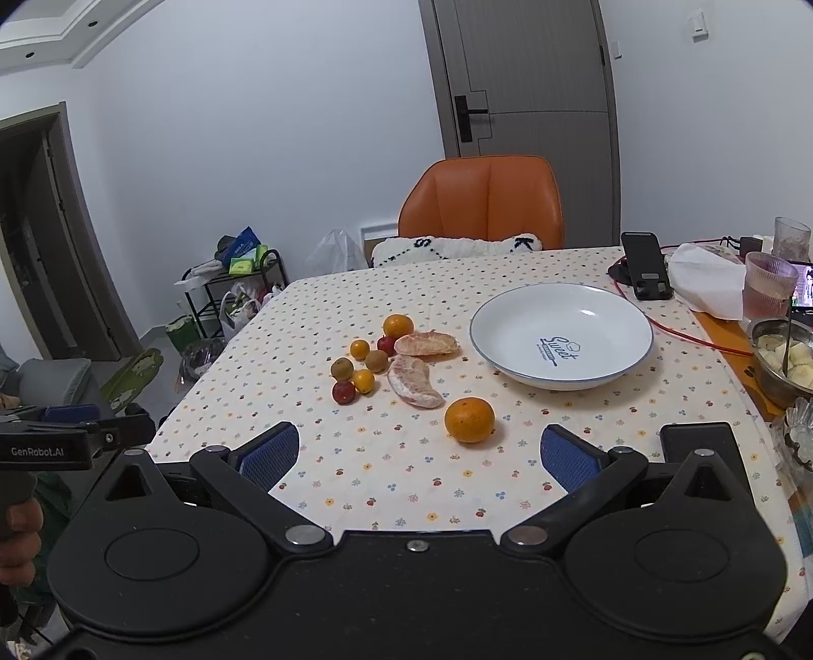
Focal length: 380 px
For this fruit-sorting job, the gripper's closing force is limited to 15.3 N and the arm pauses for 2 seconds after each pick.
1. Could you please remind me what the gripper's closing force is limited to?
The gripper's closing force is limited to 15.3 N.
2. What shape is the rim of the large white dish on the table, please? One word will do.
Round
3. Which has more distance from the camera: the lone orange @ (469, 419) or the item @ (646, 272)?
The item @ (646, 272).
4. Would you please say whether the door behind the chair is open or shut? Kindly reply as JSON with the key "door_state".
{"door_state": "shut"}
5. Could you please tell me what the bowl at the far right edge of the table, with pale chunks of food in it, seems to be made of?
It seems to be made of metal.
